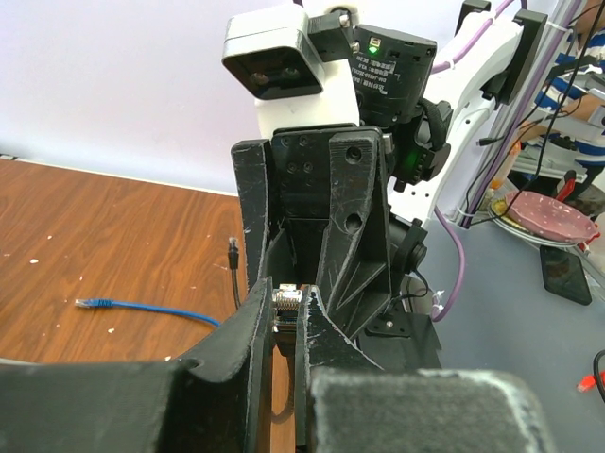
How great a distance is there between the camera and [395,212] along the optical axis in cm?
51.4

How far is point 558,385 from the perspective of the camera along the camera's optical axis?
20.42 inches

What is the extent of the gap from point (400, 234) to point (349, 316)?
32.6 cm

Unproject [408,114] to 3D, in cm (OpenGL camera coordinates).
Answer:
(6.9, 7.9, -25.3)

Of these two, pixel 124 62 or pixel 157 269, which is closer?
pixel 157 269

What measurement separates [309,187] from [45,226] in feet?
1.85

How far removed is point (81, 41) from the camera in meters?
0.66

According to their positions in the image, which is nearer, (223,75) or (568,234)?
(223,75)

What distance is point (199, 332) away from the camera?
478mm

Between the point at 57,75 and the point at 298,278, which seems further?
the point at 57,75

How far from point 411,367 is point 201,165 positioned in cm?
58.1

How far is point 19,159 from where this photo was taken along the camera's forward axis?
0.73 meters

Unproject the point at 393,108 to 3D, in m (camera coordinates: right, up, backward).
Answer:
(0.057, 0.081, -0.244)

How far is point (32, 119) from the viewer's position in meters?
0.74

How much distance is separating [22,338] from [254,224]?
1.305ft

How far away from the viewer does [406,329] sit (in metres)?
0.54

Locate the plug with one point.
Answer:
(287, 303)

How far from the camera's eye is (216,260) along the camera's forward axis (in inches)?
23.58
